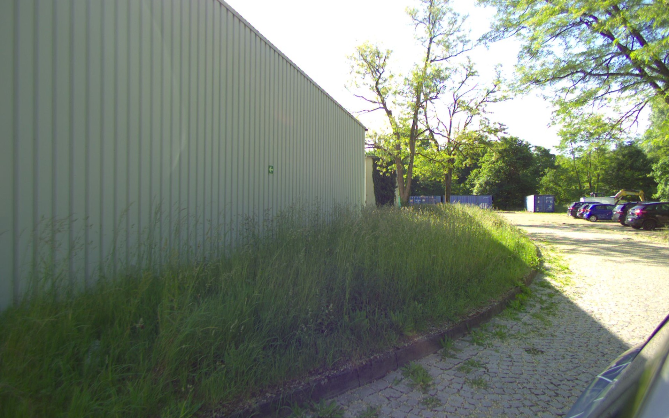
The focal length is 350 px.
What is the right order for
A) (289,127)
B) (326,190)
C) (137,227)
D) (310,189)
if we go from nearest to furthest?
(137,227)
(289,127)
(310,189)
(326,190)

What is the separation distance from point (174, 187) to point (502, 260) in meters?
6.46

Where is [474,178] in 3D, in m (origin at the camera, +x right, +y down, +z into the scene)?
(30.84, -5.45, 73.91)

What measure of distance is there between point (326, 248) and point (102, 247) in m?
3.12

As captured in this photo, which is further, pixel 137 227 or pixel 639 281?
pixel 639 281

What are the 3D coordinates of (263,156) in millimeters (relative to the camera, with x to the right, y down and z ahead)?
(-1517, -1066, 7949)

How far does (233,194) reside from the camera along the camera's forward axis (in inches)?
276

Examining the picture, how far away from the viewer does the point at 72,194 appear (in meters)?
4.35

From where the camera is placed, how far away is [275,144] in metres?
8.35

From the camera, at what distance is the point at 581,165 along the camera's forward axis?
59186 mm

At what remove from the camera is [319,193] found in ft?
34.4

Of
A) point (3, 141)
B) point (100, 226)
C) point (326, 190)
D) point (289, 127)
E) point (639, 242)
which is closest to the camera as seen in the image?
point (3, 141)

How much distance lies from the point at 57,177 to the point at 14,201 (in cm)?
50

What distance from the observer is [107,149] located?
4.68m

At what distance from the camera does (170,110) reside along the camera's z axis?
5.62 m

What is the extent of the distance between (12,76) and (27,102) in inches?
11.0

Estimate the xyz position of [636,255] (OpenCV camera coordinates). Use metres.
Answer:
(8.89, 1.42, 10.05)

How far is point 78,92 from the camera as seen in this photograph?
14.2ft

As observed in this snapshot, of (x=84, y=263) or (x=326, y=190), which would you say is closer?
(x=84, y=263)

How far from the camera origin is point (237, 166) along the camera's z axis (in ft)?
23.4

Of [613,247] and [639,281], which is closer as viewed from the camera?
[639,281]

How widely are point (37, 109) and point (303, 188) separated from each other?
626 cm

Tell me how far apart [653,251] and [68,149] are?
1521 centimetres
